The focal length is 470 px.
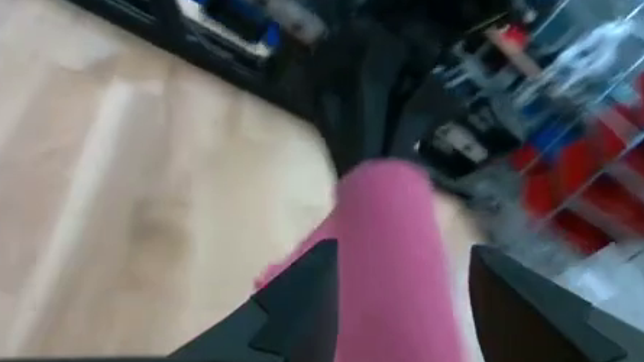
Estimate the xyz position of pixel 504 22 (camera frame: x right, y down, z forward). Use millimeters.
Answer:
(89, -77, 222)

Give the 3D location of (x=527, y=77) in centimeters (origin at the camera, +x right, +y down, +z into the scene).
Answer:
(155.9, -78.4, 342.3)

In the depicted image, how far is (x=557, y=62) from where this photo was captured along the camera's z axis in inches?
120.25

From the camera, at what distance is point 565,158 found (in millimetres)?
2905

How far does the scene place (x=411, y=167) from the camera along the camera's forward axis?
0.197 metres

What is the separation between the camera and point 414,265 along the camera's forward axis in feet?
0.536

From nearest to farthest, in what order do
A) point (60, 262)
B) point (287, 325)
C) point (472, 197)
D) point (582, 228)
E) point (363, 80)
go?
point (287, 325) → point (363, 80) → point (60, 262) → point (472, 197) → point (582, 228)

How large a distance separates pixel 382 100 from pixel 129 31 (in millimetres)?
397

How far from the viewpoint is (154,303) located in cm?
30.3

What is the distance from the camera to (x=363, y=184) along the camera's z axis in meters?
0.189

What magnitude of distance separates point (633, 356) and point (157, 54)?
20.83 inches

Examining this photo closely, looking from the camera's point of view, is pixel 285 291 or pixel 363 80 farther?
pixel 363 80

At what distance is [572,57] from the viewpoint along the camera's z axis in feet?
9.853

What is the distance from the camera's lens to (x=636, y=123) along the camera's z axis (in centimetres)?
258.2

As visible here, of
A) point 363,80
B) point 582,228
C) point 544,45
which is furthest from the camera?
point 544,45

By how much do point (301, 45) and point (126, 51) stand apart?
31.8 cm

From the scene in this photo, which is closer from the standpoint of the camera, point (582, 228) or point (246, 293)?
point (246, 293)

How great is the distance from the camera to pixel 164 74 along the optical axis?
0.497 meters

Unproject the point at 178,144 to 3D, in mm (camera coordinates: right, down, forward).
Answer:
(-127, -33, 431)

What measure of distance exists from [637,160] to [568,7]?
181.1cm

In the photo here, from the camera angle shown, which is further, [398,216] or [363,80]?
[363,80]

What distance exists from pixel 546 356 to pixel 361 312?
9.5cm

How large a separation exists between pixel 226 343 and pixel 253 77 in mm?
534
